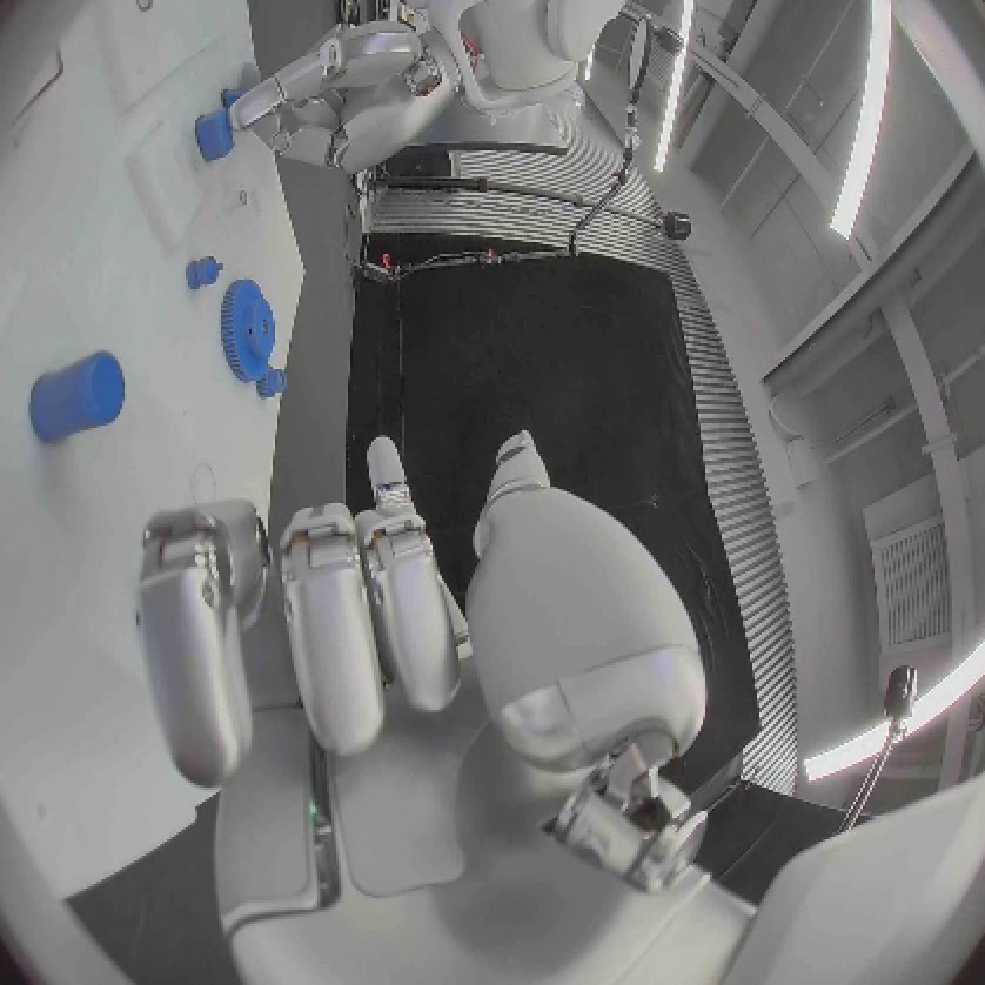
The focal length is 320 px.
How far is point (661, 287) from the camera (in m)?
1.27
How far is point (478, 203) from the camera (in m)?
1.09
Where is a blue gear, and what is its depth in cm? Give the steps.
Pixel: (245, 316)
Edge pixels: (248, 280), (248, 382)
Span in pixels = 382 - 280 = 102 px
Actual span: about 6.1 cm
Depth = focal length * actual span / span in pixels = 320 * 6.1 / 102 = 19.1 cm
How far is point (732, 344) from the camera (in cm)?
152.7
